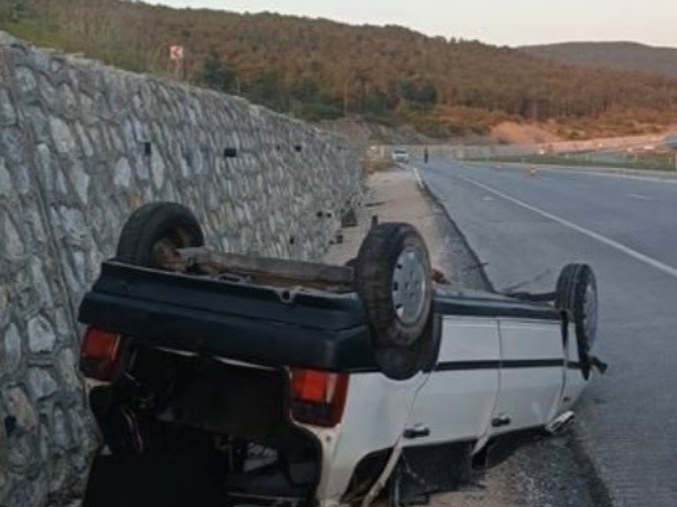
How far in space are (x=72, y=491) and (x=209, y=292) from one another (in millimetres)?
1524

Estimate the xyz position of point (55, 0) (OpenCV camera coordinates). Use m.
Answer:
(-4.24, -3.79, 16.97)

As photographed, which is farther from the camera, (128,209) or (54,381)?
(128,209)

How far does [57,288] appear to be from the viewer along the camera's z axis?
18.5 ft

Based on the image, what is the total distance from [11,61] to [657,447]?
405cm

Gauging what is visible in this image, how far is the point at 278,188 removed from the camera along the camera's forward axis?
14.2m

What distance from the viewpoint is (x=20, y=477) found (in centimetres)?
477

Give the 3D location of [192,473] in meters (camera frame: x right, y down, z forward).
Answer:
(-0.57, 0.87, 4.43)

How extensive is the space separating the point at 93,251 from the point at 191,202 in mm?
2728

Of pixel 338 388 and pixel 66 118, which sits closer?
pixel 338 388

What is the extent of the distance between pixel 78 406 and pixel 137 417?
934 millimetres

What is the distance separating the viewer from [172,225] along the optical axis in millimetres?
5152

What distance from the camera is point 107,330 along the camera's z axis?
4.54 meters

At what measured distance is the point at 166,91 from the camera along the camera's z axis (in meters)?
9.43

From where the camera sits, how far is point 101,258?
21.2 feet

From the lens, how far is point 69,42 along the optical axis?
42.0ft

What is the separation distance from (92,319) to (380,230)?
3.99ft

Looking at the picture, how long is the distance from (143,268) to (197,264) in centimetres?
40

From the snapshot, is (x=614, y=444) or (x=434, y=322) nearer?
(x=434, y=322)

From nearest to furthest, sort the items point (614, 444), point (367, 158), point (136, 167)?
point (614, 444)
point (136, 167)
point (367, 158)

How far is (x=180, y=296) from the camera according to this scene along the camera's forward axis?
175 inches

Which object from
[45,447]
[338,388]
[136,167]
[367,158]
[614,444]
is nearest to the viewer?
[338,388]

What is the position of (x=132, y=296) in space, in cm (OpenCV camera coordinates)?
(-83, 17, 451)
